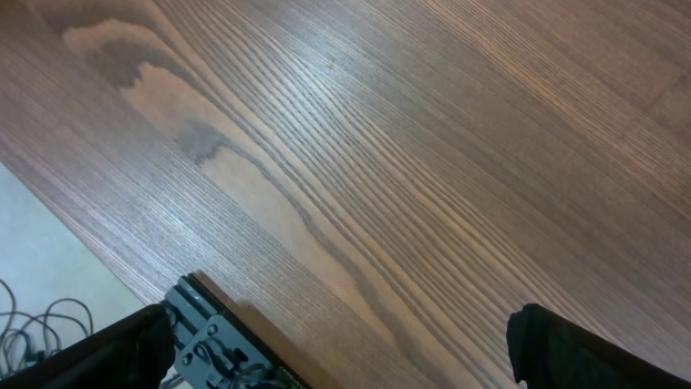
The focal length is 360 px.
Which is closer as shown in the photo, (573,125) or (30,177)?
(573,125)

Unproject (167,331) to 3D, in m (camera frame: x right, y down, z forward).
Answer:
(-0.046, 0.036, 0.093)

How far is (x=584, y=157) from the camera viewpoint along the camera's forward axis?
1.095 ft

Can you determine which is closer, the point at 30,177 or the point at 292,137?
the point at 292,137

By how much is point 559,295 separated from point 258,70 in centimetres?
36.4

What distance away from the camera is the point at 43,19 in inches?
15.69

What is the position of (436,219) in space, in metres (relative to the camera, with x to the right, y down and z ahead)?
(0.087, 0.024, 0.343)

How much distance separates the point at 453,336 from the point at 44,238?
43.1 centimetres

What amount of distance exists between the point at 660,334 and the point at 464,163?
232 millimetres

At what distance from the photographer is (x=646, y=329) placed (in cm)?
31.9

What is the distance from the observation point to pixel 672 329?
0.317 m

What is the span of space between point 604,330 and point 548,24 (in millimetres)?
292

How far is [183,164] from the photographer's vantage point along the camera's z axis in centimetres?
37.1

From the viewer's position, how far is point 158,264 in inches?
14.41

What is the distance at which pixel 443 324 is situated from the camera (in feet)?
1.105

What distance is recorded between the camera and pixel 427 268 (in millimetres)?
341

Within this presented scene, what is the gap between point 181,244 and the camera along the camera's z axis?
1.199ft

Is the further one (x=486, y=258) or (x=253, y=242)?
(x=253, y=242)

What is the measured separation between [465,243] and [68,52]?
46.7cm

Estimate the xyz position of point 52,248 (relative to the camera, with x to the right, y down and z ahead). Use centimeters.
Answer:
(-30.9, 5.7, 37.7)

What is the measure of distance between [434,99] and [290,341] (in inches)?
10.82
